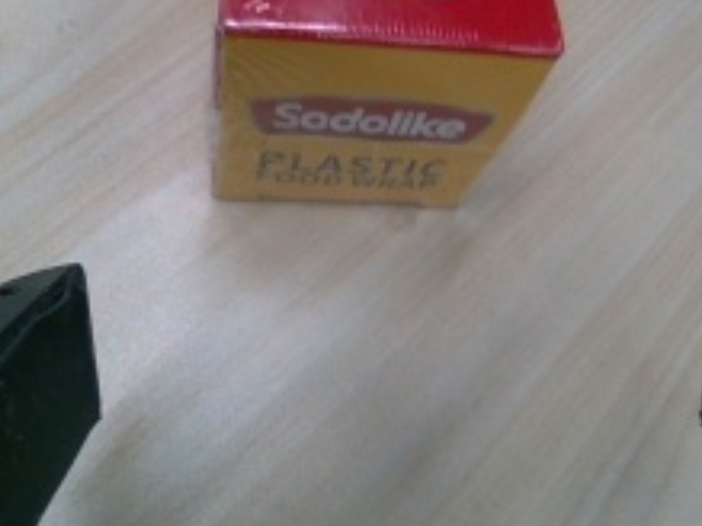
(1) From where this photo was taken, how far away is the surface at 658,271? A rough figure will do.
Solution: 15 cm
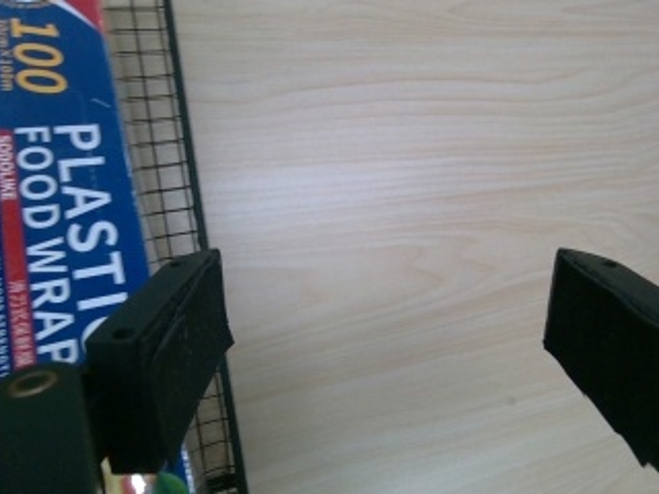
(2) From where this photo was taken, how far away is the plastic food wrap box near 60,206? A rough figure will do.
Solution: 15 cm
